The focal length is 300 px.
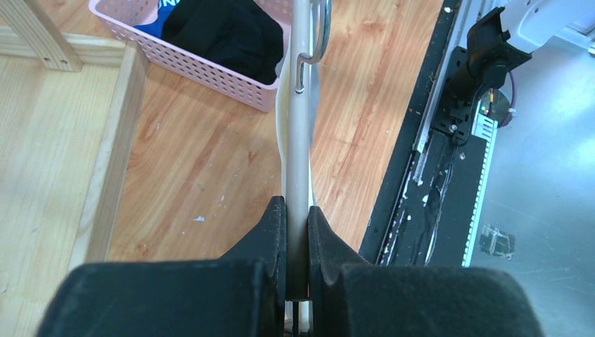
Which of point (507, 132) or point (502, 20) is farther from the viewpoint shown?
point (507, 132)

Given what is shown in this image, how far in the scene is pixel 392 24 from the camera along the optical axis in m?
0.595

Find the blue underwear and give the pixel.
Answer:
(152,29)

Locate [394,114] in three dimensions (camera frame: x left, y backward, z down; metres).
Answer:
(-0.159, -0.525, -0.100)

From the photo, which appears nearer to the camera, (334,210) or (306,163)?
(306,163)

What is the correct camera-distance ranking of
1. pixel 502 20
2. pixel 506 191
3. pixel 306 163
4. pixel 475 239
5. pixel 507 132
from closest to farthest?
pixel 306 163
pixel 502 20
pixel 475 239
pixel 506 191
pixel 507 132

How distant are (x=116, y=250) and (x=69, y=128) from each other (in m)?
0.194

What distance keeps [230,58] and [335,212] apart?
0.265m

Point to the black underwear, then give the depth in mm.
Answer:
[226, 34], 421 mm

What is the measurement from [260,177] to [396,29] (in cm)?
40.4

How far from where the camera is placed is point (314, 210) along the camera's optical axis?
5.12 inches

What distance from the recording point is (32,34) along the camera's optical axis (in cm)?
39.1

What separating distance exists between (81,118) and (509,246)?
67.9 centimetres

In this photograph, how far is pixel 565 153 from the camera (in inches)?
21.48

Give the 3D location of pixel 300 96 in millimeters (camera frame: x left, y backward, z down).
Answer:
(1, -144, -36)

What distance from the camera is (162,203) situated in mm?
423

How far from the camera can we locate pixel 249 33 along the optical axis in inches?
17.00

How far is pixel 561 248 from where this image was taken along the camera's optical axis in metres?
0.481

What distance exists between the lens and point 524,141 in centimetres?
54.2
